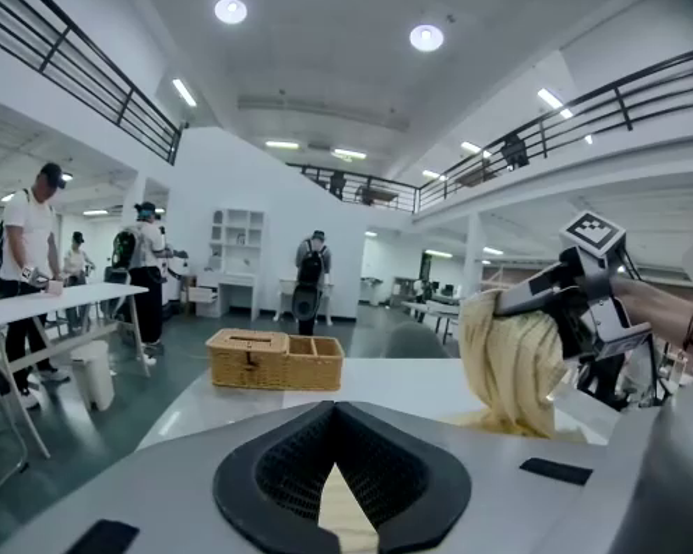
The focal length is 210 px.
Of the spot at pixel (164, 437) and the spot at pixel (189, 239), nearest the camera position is the spot at pixel (164, 437).
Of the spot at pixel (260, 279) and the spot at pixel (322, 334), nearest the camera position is the spot at pixel (322, 334).
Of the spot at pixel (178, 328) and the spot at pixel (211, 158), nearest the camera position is the spot at pixel (178, 328).
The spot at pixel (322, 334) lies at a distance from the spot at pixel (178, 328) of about 2.08 m.
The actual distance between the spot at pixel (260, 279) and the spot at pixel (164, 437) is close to 3.64 m.
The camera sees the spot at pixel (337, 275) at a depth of 4.00 m.
